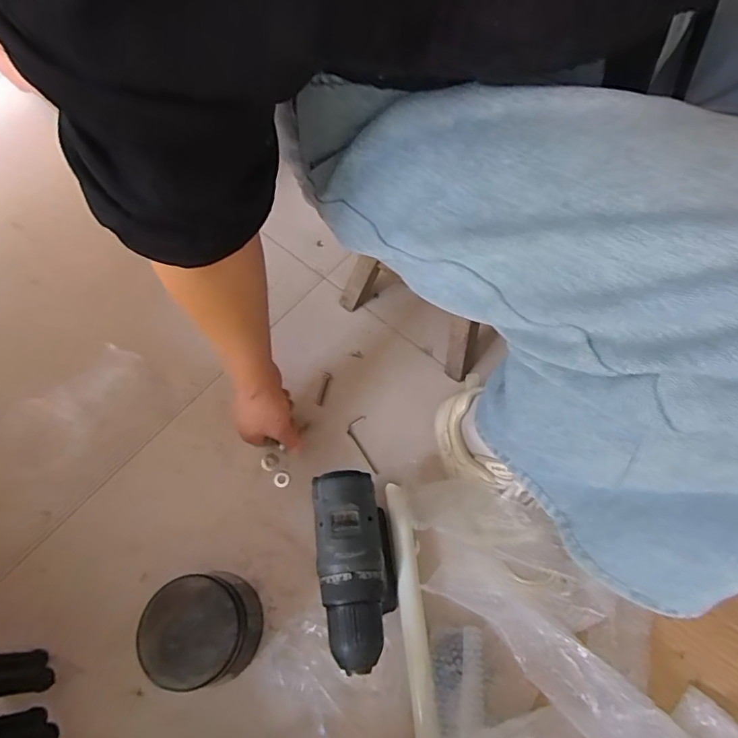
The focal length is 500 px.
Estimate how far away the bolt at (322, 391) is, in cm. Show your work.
Edges: (328, 372), (319, 406)
Actual span ≈ 4.8 cm
Span in the image = √((328 − 319)² + (406 − 372)²) = 35 px
Depth = focal length × actual span ÷ span in the image = 500 × 4.8 ÷ 35 = 68.6 cm
